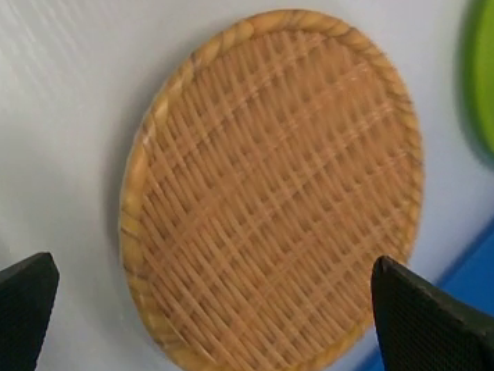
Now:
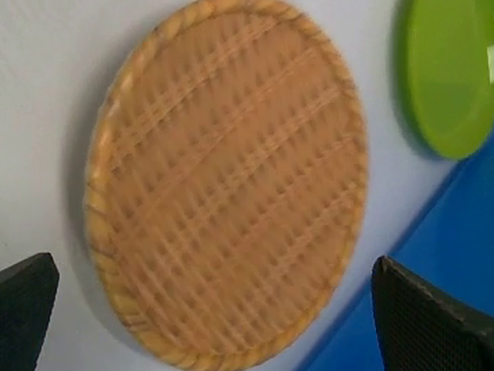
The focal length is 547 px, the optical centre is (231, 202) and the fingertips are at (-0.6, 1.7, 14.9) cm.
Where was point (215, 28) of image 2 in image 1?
[257, 48]
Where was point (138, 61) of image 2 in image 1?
[174, 88]
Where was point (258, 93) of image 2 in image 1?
[305, 110]
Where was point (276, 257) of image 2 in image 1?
[321, 275]
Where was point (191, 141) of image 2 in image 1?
[232, 161]
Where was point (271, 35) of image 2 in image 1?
[319, 51]
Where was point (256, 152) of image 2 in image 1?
[301, 169]
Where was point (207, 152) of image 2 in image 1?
[249, 170]
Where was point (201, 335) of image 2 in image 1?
[238, 353]
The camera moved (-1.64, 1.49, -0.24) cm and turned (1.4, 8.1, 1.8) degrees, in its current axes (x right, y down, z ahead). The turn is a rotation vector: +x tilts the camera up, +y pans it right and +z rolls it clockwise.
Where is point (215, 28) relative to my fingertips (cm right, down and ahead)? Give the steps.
Same point in image 1: (257, 48)
Lens distortion: small
Without the rotation = (257, 48) rotated by (-1.4, -8.1, -1.8) degrees = (175, 62)
Parallax in x = 175 − 215 = -40 px
Pixels from centre = 175 − 231 = -56 px
Depth = (focal length × move right − pixels from centre × move ahead) ÷ parallax = (547 × (-1.64) − (-56) × (-0.24)) ÷ (-40) = (-897.08 − 13.44) ÷ (-40) = -910.52 ÷ (-40) = 22.8 cm
Right of the camera = (x − centre x) × depth ÷ focal length = (215 − 231) × 22.8 ÷ 547 = -0.7 cm
Down from the camera = (y − centre y) × depth ÷ focal length = (28 − 202) × 22.8 ÷ 547 = -7.3 cm
Offset = (right, down, depth) − fingertips = (-0.7, -7.3, 22.8) − (-0.6, 1.7, 14.9) = (-0.1, -9.0, 7.9) cm
Is that point where the fingertips would close? no
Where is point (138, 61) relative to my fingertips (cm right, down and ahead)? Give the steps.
Same point in image 1: (174, 88)
Lens distortion: small
Without the rotation = (174, 88) rotated by (-1.4, -8.1, -1.8) degrees = (91, 102)
Parallax in x = 91 − 138 = -47 px
Pixels from centre = 91 − 231 = -140 px
Depth = (focal length × move right − pixels from centre × move ahead) ÷ parallax = (547 × (-1.64) − (-140) × (-0.24)) ÷ (-47) = (-897.08 − 33.6) ÷ (-47) = -930.68 ÷ (-47) = 19.8 cm
Right of the camera = (x − centre x) × depth ÷ focal length = (138 − 231) × 19.8 ÷ 547 = -3.4 cm
Down from the camera = (y − centre y) × depth ÷ focal length = (61 − 202) × 19.8 ÷ 547 = -5.1 cm
Offset = (right, down, depth) − fingertips = (-3.4, -5.1, 19.8) − (-0.6, 1.7, 14.9) = (-2.8, -6.8, 4.9) cm
Is that point where the fingertips would close? no
